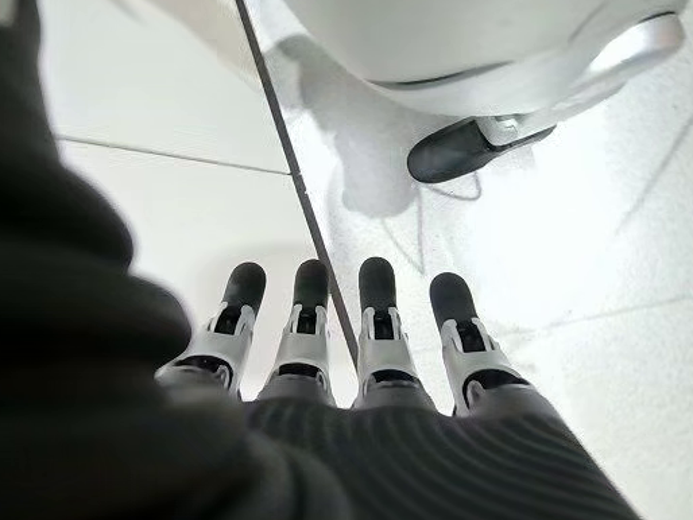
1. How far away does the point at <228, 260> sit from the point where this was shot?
35.3cm
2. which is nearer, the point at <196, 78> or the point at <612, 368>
the point at <196, 78>
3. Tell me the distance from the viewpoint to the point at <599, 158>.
50.3cm
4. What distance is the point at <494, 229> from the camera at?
54.1cm
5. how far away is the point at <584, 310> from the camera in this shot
52.2cm
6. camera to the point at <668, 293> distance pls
49.7cm
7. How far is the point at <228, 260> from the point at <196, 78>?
18.7cm
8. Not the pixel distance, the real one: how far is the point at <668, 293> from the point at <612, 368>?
10.7cm
